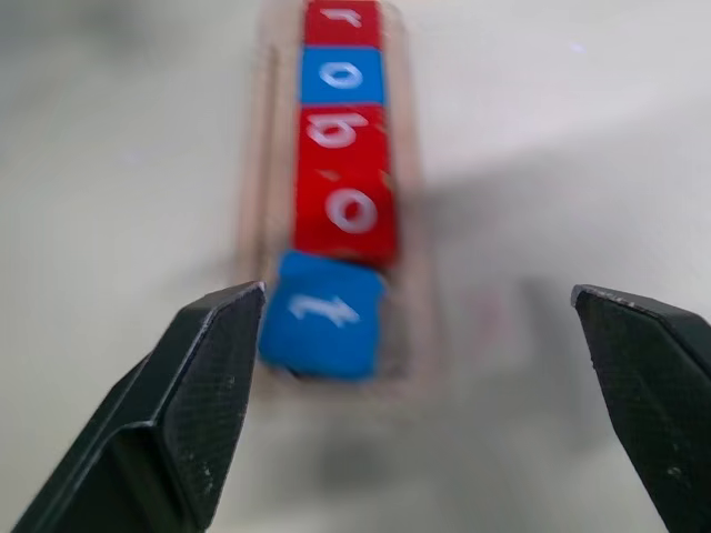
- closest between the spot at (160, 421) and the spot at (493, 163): spot at (160, 421)
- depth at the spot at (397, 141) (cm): 16.2
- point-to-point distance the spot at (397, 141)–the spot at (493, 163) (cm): 3.6
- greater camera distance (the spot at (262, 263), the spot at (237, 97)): spot at (237, 97)
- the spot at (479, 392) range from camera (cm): 12.2
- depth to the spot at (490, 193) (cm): 15.4
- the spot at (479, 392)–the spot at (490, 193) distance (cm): 7.0
